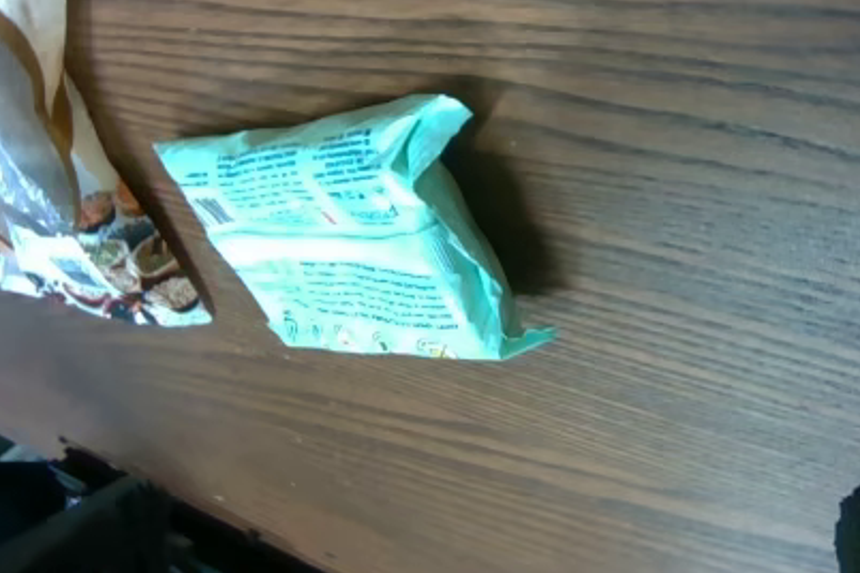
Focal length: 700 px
Looking through the gripper camera, what's the vertical distance between the gripper's aim line and the teal packet at (324,197)? No need to be exact. Tell me briefly.
Answer: It's 14 millimeters up.
Would the barcode at (210,210) remain out ahead of the end effector after it moves 60 millimeters forward?
Answer: Yep
Camera view: the barcode at (210,210) left or right of the gripper? Tell me briefly.
Answer: Hmm, left.
Is the teal packet at (324,197) positioned to the left or right of the gripper in this frame? Tell me briefly.
Answer: That's left.
If the gripper moves 200 millimeters in the direction it points, is it still short of the teal packet at (324,197), or not?
Answer: Nope
